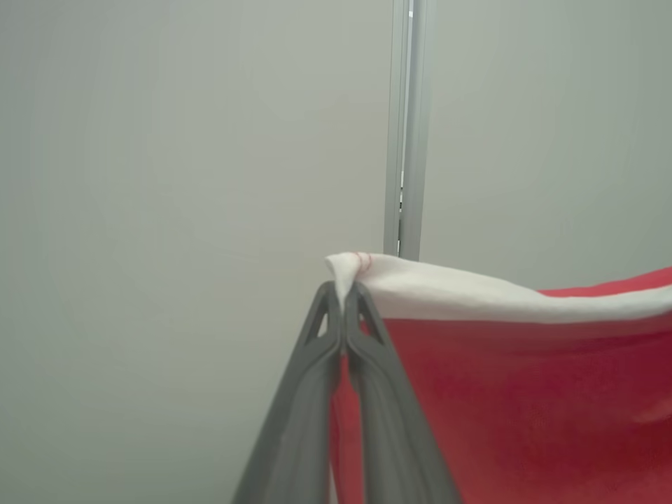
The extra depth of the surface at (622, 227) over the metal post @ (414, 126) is 17.3cm.
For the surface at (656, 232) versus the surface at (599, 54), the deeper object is the surface at (656, 232).
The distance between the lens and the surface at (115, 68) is 46.2cm.
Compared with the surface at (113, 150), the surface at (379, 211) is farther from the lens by 12.6cm.
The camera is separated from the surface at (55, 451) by 54.3cm.
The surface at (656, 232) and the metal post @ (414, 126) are 70.5cm apart.
